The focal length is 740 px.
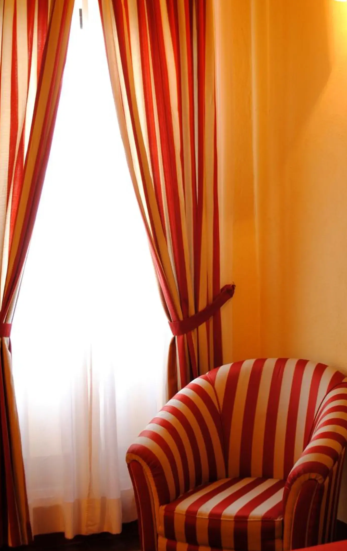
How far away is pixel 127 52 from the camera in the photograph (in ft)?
11.1

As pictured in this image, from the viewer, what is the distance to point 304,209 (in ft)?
11.1

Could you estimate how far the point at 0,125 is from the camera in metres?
3.24

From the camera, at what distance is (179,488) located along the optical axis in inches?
113

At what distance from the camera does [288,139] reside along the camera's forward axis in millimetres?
3485

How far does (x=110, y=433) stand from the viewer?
11.3ft

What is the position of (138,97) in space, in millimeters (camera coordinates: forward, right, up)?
(3456, -167, 837)

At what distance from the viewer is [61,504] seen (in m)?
3.46

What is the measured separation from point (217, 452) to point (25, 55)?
1930 millimetres

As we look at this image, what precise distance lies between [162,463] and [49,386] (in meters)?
0.88

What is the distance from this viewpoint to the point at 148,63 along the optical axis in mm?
3436

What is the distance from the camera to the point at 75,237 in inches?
135

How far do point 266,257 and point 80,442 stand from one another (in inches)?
50.4

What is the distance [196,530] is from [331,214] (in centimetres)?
141

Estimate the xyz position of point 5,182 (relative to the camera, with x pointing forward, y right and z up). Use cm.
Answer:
(324, -74, 41)

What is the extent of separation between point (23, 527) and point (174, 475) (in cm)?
86

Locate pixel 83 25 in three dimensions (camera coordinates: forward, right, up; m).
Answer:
(3.38, -0.41, 1.15)

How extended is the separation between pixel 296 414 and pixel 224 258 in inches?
36.1
